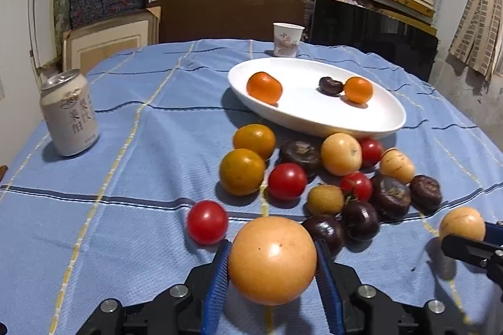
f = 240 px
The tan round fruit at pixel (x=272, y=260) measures 3.8 centimeters across.
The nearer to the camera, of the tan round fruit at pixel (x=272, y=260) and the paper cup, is the tan round fruit.
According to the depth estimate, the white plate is 33.3 centimeters from the camera.
